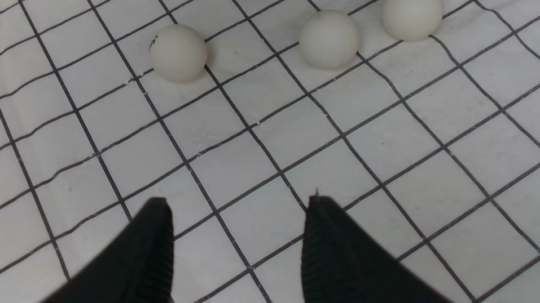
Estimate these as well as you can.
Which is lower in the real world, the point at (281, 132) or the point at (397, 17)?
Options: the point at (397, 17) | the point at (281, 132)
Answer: the point at (281, 132)
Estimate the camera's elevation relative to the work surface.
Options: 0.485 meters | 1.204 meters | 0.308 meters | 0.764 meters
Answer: 0.308 meters
